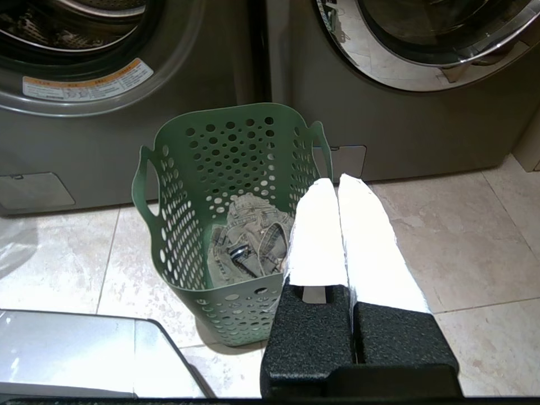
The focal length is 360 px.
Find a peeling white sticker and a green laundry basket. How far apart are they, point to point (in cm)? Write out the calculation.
Peeling white sticker: pixel (103, 88), depth ≈ 71.7 cm
Green laundry basket: pixel (233, 151), depth ≈ 78.6 cm
Gap in the image plane ≈ 27.2 cm
Depth gap = 78.6 − 71.7 = 6.9 cm
Straight-line distance = √(gap in the image plane² + depth gap²) = √(27.2² + 6.9²) = 28.1 cm
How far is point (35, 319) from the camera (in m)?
0.478
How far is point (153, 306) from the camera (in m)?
0.765
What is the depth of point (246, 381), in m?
0.672
